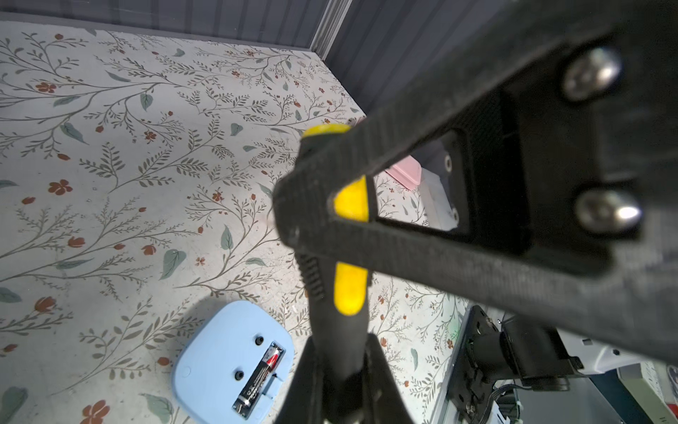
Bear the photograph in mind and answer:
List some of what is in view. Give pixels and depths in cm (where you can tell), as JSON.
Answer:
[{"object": "dark battery", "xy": [261, 374], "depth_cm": 21.3}, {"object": "black-and-yellow screwdriver", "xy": [348, 289]}]

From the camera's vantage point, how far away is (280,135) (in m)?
0.437

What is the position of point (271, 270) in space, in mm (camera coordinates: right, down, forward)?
(-86, 70, 304)

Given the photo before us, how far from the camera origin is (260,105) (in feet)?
1.476

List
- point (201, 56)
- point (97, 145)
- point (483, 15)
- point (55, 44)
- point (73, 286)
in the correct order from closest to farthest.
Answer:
point (73, 286)
point (97, 145)
point (55, 44)
point (201, 56)
point (483, 15)

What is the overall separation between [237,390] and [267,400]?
26mm

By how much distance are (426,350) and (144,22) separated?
699 mm

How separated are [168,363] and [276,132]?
1.141 feet

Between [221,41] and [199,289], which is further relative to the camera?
[221,41]

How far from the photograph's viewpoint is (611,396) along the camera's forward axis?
55.7 cm

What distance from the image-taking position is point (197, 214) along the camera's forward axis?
29.2cm

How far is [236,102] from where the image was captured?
420 millimetres

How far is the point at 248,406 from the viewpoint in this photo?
0.198 meters

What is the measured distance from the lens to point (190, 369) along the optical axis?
19.0cm

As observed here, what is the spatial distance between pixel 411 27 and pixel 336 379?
26.92 inches

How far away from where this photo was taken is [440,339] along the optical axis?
1.292ft

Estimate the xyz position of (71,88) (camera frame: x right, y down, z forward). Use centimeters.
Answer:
(-32.5, -14.1, 28.8)

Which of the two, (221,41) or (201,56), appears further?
(221,41)
